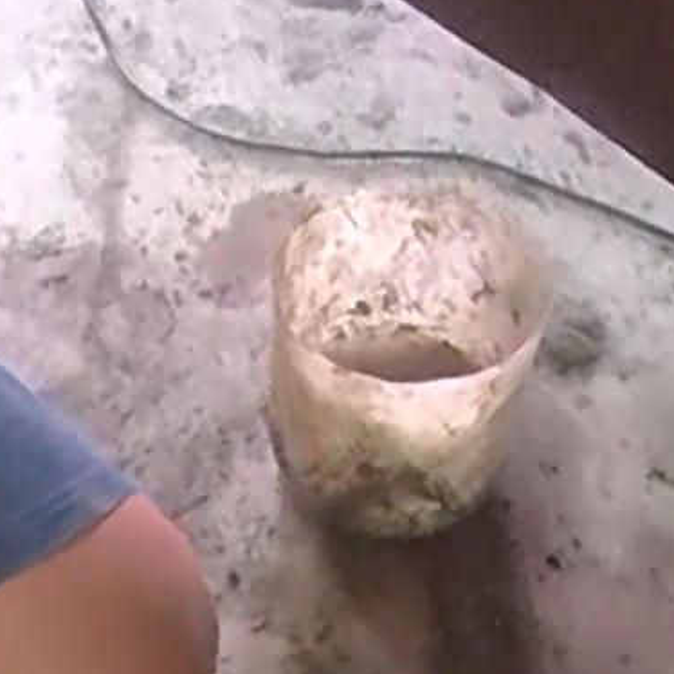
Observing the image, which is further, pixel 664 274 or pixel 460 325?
pixel 664 274

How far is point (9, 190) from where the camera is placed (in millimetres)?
884

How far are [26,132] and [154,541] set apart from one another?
1.887 ft

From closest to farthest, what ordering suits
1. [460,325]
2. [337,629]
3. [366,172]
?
[337,629]
[460,325]
[366,172]

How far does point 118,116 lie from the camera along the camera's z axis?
96.9 cm

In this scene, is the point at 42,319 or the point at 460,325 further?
the point at 42,319

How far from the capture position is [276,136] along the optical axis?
3.145 feet

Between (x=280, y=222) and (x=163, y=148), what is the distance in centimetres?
13.4

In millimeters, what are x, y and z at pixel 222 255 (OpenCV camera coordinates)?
(-89, -64, 856)

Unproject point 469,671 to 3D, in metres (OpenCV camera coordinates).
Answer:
(0.076, 0.191, 0.635)

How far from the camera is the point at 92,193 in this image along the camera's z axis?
2.916ft

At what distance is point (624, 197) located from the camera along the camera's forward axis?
90.1cm

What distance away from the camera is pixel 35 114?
951mm

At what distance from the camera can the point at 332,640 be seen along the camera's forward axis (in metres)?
0.636

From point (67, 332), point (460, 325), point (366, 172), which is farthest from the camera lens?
point (366, 172)

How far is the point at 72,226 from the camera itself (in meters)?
0.866

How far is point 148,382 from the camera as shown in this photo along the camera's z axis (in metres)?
0.771

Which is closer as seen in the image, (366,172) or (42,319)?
(42,319)

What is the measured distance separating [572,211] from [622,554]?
1.009 feet

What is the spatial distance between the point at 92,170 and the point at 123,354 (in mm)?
197

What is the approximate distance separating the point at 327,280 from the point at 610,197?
13.25 inches

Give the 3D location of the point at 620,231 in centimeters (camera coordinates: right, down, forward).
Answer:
(22.9, -8.5, 88.8)

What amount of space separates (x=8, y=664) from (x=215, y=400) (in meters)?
0.357
